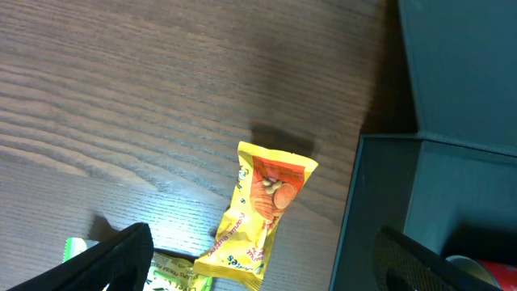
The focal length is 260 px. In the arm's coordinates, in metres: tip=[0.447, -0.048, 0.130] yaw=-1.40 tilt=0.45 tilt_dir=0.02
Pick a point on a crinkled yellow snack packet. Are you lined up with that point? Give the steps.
Crinkled yellow snack packet: at (275, 172)
Where the gripper would land: (248, 189)
Error right in the image ~ 0.020 m
Error up in the image ~ 0.013 m
Image right, in the arm's axes = (cos(yaw), sin(yaw)) = (cos(-1.40), sin(-1.40)) = (0.170, -0.985)
Image up, in the arm's axes = (-sin(yaw), cos(yaw)) = (0.985, 0.170)
Move = error right * image right + error up * image up = 0.020 * (0.170, -0.985) + 0.013 * (0.985, 0.170) = (0.016, -0.017) m
Goal = tip + move = (0.447, -0.048) + (0.016, -0.017) = (0.463, -0.065) m
Distance to move = sqrt(0.016**2 + (-0.017)**2) = 0.023 m
Lined up (within 0.02 m)? 0.023 >= 0.02, so no
